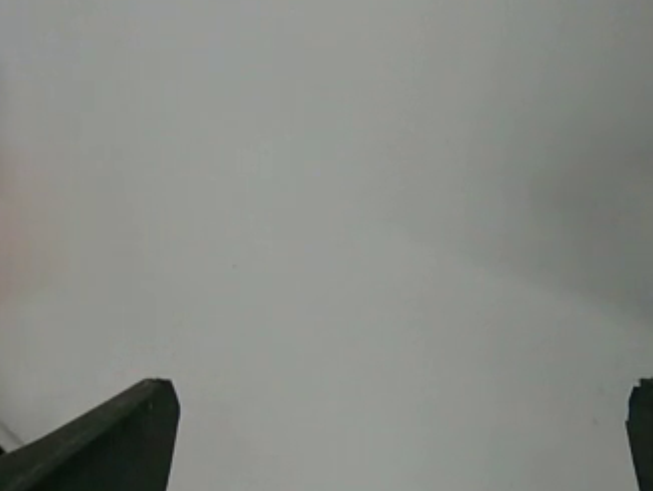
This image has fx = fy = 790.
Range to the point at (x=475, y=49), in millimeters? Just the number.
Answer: 269
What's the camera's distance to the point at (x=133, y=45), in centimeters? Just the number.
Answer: 41.7
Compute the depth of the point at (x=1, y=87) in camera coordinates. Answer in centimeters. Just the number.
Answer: 54.0
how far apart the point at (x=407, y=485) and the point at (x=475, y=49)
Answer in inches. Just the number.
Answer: 7.9
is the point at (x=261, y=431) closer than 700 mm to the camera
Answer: Yes
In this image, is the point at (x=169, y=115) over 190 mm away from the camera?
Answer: Yes
